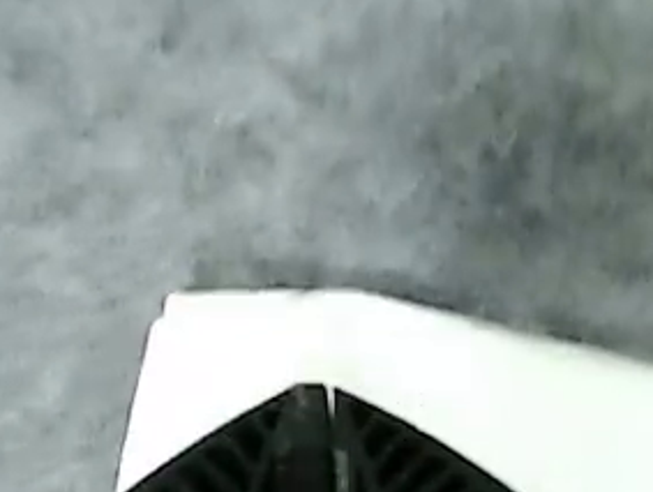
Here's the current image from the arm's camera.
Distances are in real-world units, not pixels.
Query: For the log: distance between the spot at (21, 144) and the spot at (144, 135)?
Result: From the spot at (21, 144) to the spot at (144, 135) it is 1.7 cm.
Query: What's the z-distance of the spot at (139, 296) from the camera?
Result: The picture puts the spot at (139, 296) at a depth of 15.5 cm.
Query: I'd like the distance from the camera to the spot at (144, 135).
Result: The distance between the camera and the spot at (144, 135) comes out to 14.0 cm.
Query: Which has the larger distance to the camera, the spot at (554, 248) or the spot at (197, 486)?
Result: Comparing the spot at (197, 486) and the spot at (554, 248), the more distant object is the spot at (554, 248).
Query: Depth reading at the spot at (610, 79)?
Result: As far as I can tell, the spot at (610, 79) is 13.3 cm from the camera.
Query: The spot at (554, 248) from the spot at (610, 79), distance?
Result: The segment joining the spot at (554, 248) and the spot at (610, 79) has a length of 2.6 cm.
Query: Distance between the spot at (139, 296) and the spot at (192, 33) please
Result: Between the spot at (139, 296) and the spot at (192, 33), the distance is 4.2 cm.
